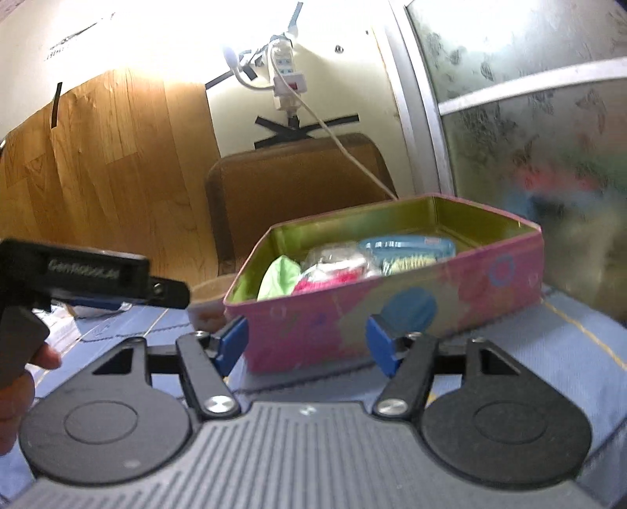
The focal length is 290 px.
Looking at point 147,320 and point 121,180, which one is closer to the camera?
point 147,320

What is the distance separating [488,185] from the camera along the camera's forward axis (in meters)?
0.46

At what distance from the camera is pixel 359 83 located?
1.888 ft

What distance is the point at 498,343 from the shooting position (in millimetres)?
190

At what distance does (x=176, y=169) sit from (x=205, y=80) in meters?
0.20

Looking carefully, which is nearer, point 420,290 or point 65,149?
point 420,290

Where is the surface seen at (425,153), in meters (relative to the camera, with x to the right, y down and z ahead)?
(0.267, -0.219, 0.590)

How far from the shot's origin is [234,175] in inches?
21.82

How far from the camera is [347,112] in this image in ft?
1.93

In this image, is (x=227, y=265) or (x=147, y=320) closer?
(x=147, y=320)

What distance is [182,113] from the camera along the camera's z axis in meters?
0.53

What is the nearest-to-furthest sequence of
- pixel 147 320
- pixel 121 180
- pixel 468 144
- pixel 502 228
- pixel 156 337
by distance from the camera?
1. pixel 502 228
2. pixel 156 337
3. pixel 147 320
4. pixel 468 144
5. pixel 121 180

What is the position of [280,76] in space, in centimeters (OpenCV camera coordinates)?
(-4.8, -32.8, 47.8)

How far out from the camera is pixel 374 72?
22.54 inches

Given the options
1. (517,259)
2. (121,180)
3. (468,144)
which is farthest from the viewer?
(121,180)

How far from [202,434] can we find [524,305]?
282 millimetres

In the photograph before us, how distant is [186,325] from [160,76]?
521mm

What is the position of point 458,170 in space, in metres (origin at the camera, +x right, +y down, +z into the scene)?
(0.321, -0.170, 0.540)

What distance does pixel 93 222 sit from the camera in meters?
0.54

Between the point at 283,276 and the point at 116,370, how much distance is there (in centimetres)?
26.9

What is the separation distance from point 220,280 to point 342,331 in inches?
7.53

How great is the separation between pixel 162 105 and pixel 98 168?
0.667 ft

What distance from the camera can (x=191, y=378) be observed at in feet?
0.22
